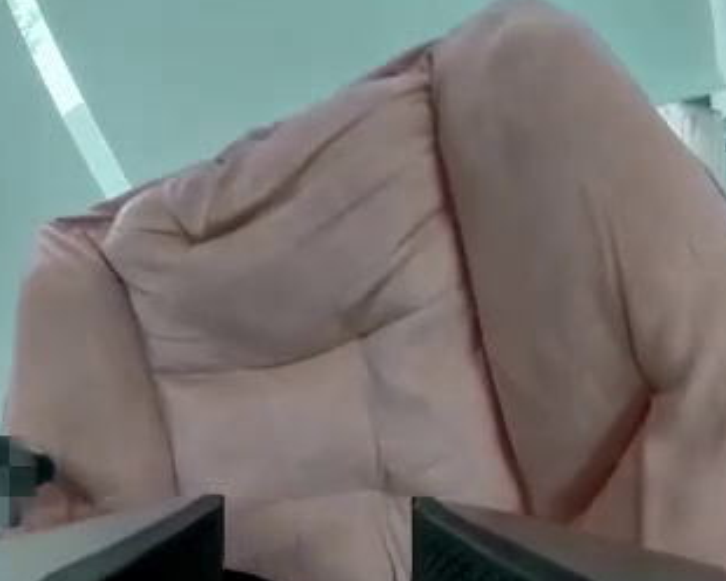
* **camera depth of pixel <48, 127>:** 428 mm
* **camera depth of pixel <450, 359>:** 286 mm
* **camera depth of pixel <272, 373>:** 339 mm
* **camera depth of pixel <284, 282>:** 305 mm
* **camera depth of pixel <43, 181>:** 450 mm
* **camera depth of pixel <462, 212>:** 281 mm
